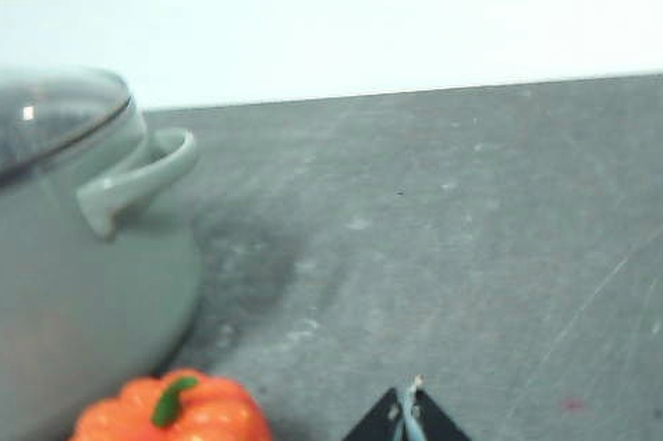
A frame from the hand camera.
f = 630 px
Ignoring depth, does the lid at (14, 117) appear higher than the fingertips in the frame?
yes

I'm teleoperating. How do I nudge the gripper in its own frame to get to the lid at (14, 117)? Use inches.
9.6 inches to the left; 1.0 inches up; 11.5 inches forward

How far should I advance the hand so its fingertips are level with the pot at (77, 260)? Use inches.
~5.9 inches

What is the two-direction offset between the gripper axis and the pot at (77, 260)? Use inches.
5.7 inches to the left; 0.8 inches down

